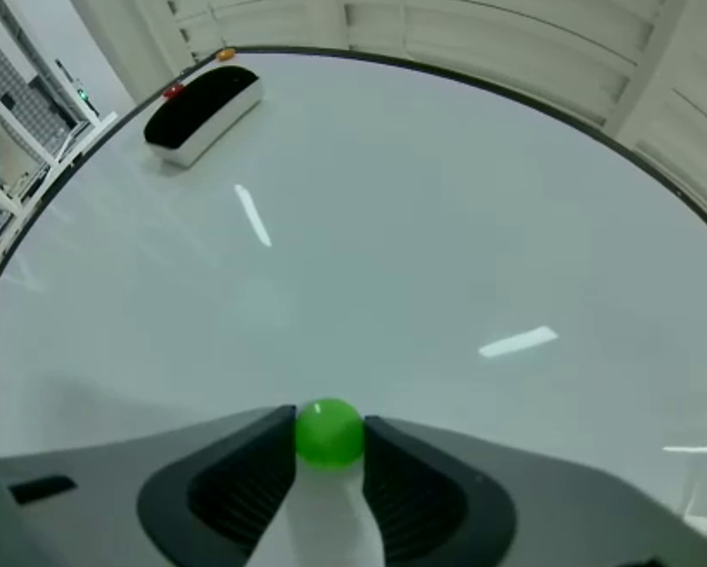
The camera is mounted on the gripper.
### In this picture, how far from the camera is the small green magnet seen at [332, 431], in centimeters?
Looking through the camera, the small green magnet seen at [332, 431] is about 10.4 centimeters away.

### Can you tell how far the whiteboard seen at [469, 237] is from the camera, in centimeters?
Looking through the camera, the whiteboard seen at [469, 237] is about 14.8 centimeters away.

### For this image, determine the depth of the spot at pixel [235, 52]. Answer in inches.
The spot at pixel [235, 52] is at a depth of 11.6 inches.

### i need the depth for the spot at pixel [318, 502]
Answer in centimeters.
From the lens, the spot at pixel [318, 502] is about 9.6 centimeters away.

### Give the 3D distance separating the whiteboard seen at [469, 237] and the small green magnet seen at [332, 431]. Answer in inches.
As the crow flies, the whiteboard seen at [469, 237] to the small green magnet seen at [332, 431] is 5.0 inches.

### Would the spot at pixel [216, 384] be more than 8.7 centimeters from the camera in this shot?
yes

